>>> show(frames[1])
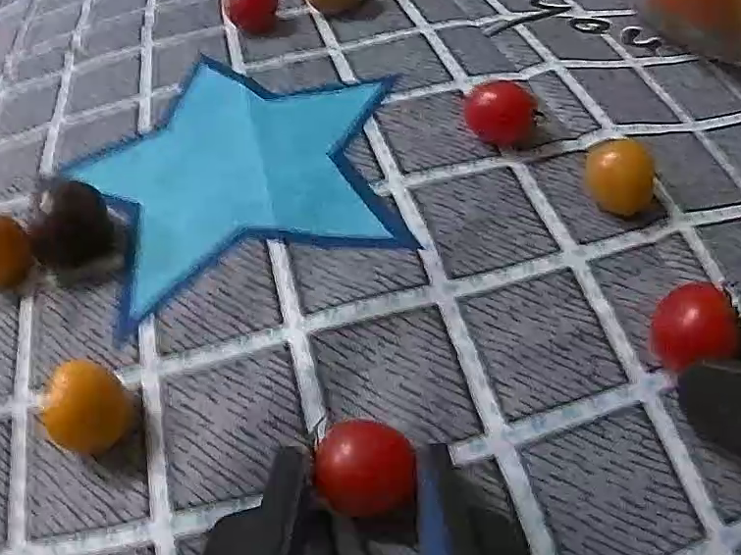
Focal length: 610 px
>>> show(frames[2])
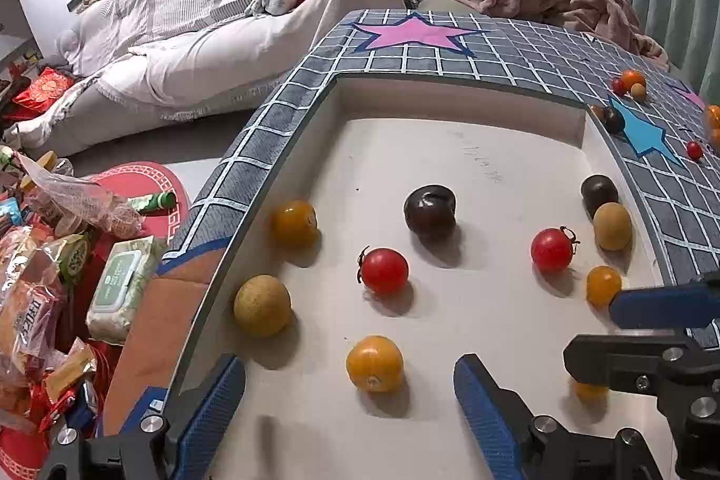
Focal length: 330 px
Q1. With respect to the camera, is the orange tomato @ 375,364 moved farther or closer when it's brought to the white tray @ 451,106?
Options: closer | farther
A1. farther

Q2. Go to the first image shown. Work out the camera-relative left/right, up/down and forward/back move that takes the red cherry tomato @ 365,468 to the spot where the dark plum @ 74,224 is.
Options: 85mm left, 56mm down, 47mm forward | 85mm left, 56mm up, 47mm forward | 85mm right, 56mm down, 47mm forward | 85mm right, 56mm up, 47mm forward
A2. 85mm left, 56mm up, 47mm forward

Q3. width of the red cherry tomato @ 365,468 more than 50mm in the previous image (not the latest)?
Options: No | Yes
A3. No

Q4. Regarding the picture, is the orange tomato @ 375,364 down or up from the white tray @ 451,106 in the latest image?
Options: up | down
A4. down

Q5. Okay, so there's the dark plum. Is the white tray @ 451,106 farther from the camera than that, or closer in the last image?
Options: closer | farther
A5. farther

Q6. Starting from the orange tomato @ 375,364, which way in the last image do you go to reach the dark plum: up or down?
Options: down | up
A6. up

